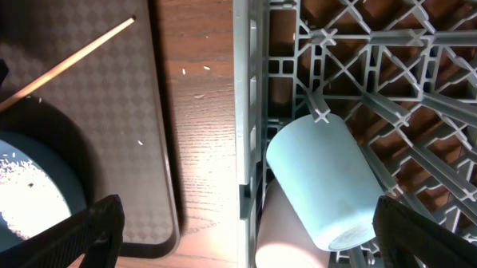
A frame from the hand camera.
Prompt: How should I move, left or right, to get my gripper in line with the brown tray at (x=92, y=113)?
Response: left

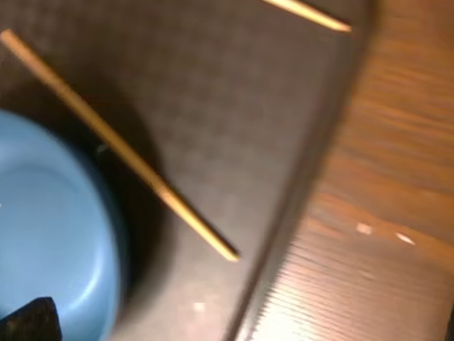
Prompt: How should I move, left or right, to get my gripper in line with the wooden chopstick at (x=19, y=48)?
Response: left

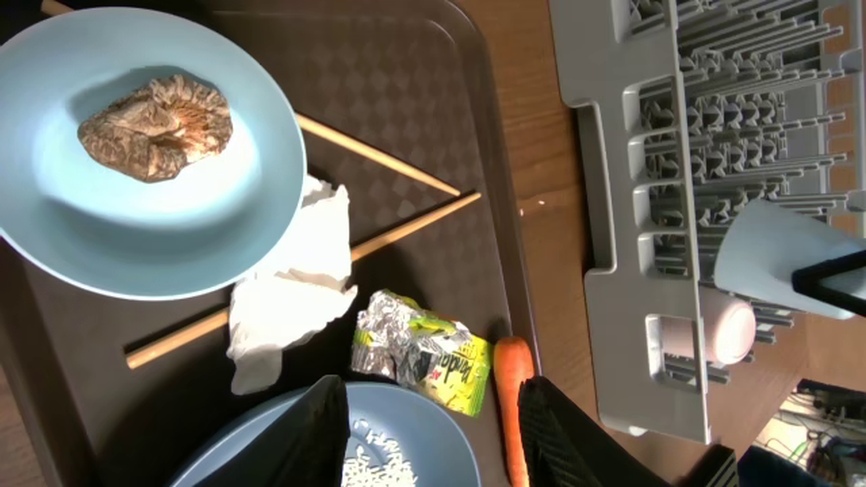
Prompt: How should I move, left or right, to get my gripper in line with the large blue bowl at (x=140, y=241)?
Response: left

